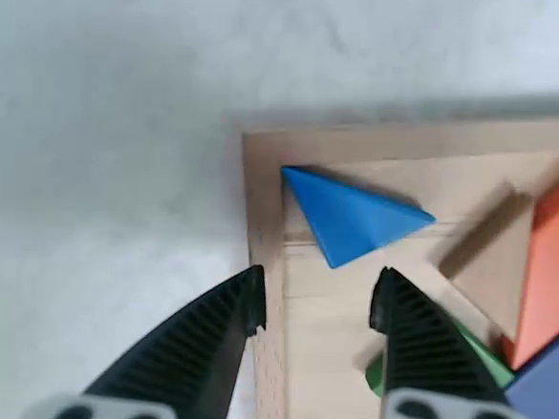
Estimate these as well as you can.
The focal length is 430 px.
| distance camera to the point at column 25, row 260 | 12.7 centimeters. |
| the light blue triangle at column 351, row 219 camera range | 12.3 centimeters. |
| lens-to-point at column 508, row 105 distance | 12.5 centimeters. |
